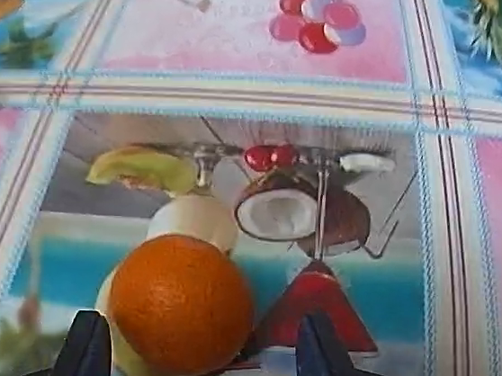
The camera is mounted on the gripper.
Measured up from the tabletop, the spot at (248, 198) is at 0.0 cm.
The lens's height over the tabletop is 14.1 cm.
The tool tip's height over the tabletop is 1.6 cm.
